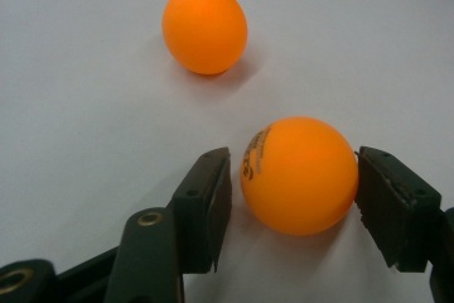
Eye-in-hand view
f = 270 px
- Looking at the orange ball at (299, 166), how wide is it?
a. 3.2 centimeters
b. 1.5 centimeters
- a
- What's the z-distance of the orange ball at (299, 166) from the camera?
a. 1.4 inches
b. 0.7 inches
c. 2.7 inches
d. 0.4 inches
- c
